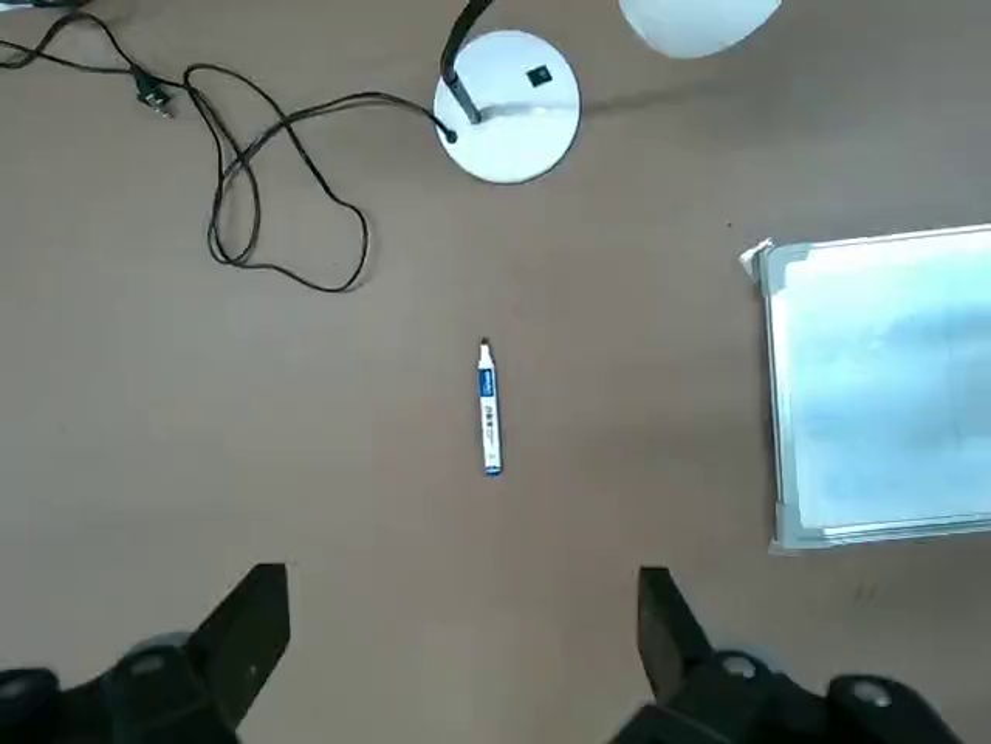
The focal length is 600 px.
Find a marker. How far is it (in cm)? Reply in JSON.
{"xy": [490, 406], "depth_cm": 59.9}
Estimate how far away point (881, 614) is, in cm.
60.1
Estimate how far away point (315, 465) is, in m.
0.622
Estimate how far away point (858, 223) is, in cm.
57.0
